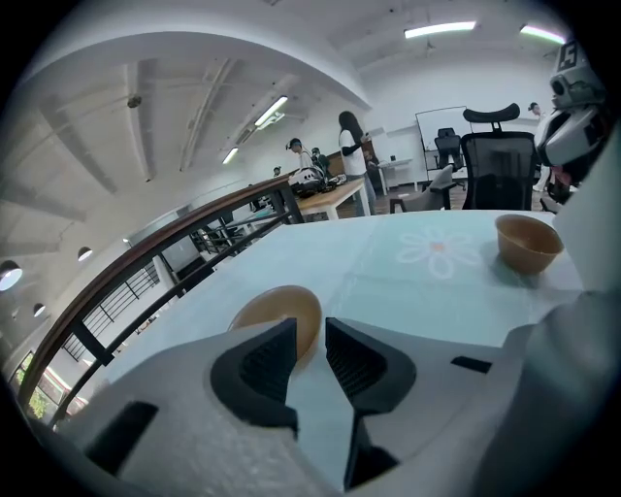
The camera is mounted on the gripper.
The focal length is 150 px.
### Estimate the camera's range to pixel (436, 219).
It's about 28.3 centimeters away.

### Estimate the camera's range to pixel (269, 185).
It's about 79.2 centimeters away.

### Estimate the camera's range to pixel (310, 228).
It's about 53.4 centimeters away.

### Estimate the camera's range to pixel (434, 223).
It's about 27.5 centimeters away.

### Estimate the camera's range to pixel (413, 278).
It's about 18.6 centimeters away.

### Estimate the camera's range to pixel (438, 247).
It's about 21.4 centimeters away.

